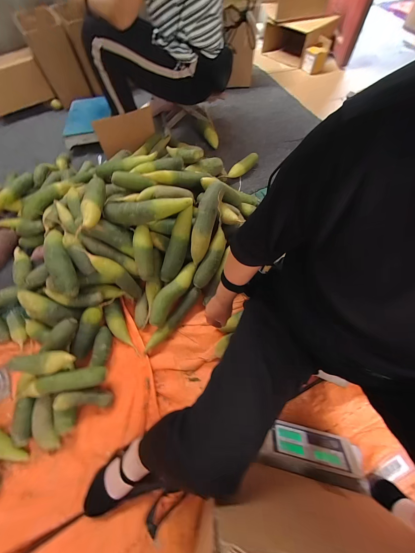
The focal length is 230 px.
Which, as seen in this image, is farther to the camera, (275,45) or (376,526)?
(275,45)

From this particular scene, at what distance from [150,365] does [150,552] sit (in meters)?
0.405

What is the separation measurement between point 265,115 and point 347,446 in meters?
1.541

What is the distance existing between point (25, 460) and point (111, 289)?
50.9cm

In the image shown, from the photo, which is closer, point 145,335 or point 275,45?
point 145,335

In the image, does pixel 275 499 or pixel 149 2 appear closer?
pixel 275 499

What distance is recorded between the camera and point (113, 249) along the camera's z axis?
0.750 metres

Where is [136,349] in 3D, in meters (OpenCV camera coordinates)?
(-0.228, 0.234, 0.739)

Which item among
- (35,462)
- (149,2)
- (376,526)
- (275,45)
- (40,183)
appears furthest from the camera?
(275,45)

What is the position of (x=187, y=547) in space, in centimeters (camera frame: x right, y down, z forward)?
(-4.7, 62.7, 55.0)

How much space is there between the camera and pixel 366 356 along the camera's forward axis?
348mm

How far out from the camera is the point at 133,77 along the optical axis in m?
0.942

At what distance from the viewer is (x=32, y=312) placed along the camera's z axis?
0.731m

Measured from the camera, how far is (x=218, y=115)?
4.278ft

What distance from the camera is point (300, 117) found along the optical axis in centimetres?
126.9

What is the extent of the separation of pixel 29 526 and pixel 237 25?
1753 millimetres

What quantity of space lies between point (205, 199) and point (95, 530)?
0.903 m

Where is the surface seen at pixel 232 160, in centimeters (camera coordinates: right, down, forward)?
(13.7, -65.3, 125.9)

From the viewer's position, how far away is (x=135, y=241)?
0.718 metres

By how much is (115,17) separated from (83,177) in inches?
24.03

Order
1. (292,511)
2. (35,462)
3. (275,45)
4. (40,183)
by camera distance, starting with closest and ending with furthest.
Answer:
(292,511), (35,462), (40,183), (275,45)

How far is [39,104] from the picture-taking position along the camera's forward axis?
1.406m

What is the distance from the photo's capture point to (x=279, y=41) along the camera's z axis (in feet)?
4.875
